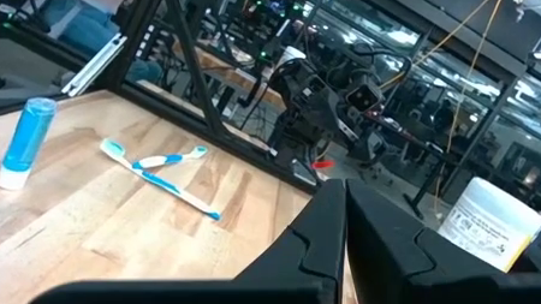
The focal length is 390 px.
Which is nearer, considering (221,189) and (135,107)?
(221,189)

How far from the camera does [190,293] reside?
36mm

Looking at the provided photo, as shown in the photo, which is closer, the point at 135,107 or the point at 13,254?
the point at 13,254

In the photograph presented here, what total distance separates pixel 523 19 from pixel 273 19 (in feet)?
9.875

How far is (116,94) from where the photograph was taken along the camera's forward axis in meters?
0.762

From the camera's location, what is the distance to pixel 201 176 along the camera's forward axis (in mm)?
631

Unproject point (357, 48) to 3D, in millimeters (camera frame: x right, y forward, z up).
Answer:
(154, 668, 182)

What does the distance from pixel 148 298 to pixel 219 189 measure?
58.7 cm

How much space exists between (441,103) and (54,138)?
4.623 m

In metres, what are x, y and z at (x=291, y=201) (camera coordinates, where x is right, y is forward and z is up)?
(0.040, 0.717, -0.089)

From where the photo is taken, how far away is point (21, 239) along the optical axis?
1.153 feet

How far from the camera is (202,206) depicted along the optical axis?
537mm

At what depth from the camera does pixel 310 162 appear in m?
0.808

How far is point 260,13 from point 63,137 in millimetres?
3147

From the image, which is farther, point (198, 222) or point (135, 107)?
point (135, 107)

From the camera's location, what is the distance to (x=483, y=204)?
1.648 feet

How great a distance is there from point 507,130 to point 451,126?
69.2 cm

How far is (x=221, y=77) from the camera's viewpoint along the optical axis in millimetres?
1727

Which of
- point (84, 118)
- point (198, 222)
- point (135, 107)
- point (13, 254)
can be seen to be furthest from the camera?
point (135, 107)

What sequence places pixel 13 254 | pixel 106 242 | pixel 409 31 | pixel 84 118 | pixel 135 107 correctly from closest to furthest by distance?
1. pixel 13 254
2. pixel 106 242
3. pixel 84 118
4. pixel 135 107
5. pixel 409 31

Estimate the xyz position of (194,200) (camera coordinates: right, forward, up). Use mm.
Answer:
(-99, 537, -63)

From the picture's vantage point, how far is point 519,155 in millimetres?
4479

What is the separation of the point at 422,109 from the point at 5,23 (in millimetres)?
4427
